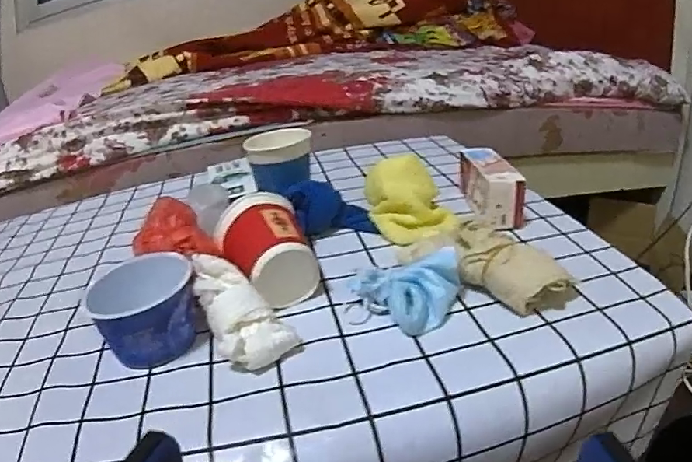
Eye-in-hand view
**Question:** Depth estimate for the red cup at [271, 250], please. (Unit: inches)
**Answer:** 12.7 in

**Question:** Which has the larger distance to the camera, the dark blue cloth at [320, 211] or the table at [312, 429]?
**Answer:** the dark blue cloth

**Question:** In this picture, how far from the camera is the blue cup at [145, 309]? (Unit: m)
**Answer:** 0.272 m

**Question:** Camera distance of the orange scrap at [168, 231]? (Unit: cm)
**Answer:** 35.8 cm

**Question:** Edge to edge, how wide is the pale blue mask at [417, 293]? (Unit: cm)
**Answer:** 6.8 cm

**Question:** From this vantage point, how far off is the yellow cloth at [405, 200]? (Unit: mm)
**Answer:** 416 mm

